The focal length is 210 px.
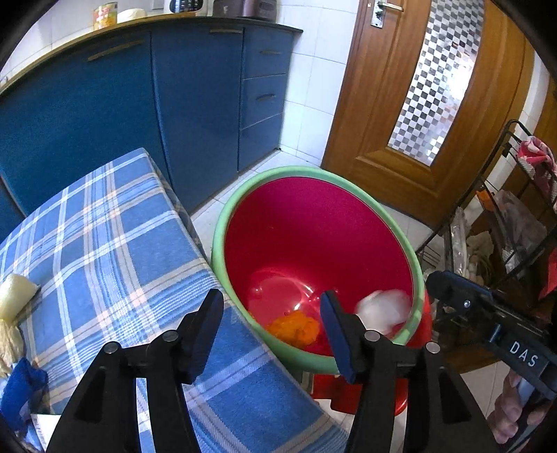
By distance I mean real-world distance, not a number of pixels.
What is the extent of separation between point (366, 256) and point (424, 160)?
0.863 meters

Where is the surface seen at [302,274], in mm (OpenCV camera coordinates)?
(60, 76, 443)

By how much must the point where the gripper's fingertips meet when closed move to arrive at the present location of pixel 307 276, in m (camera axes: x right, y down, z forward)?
(0.071, 0.046, 0.311)

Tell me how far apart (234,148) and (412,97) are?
2.757 ft

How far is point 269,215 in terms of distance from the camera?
303mm

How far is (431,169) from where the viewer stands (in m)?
0.802

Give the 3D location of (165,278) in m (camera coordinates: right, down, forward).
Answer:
(-0.087, 0.032, 0.154)

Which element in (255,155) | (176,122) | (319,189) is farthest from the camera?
(255,155)

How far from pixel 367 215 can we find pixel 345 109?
0.767 meters

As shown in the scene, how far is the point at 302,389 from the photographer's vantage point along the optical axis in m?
0.118

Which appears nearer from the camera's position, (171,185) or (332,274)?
(332,274)

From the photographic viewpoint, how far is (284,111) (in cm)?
108.1

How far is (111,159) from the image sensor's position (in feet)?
1.396

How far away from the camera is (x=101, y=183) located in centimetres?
21.8

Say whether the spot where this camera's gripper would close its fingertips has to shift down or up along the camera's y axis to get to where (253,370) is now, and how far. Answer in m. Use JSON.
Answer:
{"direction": "down", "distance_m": 0.052}

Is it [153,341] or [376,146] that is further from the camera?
[376,146]

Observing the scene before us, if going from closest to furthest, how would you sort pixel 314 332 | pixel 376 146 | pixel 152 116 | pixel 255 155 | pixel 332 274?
1. pixel 314 332
2. pixel 332 274
3. pixel 152 116
4. pixel 376 146
5. pixel 255 155

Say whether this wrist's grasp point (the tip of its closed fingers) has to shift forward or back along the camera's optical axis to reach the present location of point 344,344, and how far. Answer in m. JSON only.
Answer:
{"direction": "back", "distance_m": 0.055}

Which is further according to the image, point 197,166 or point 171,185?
point 197,166

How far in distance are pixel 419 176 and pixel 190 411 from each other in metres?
1.161

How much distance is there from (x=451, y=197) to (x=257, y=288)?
107.2cm

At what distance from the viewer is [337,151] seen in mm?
981

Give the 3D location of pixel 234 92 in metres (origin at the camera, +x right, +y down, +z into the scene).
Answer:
(-0.154, -0.565, 0.684)

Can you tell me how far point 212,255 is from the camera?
18.7 centimetres

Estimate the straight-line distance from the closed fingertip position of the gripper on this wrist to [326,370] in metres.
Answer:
0.079

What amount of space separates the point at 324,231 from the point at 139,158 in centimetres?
31.5

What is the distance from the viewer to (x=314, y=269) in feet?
1.393
